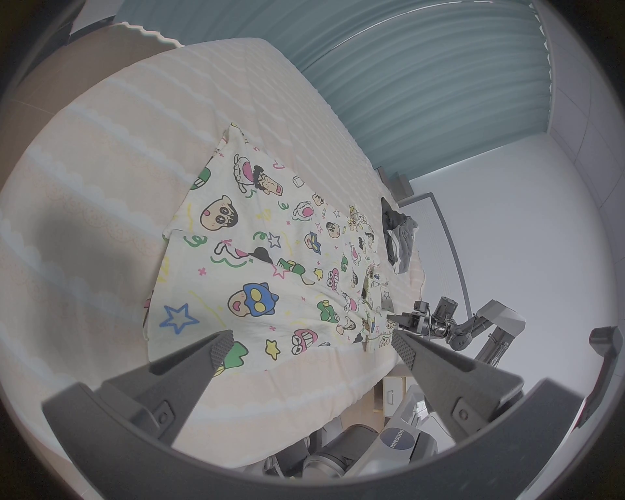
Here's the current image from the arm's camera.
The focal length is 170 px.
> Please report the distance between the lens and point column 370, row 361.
36.4cm.
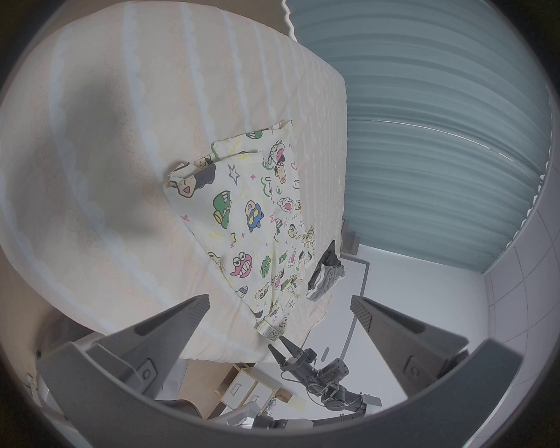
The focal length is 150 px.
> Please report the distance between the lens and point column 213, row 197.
16.3cm.
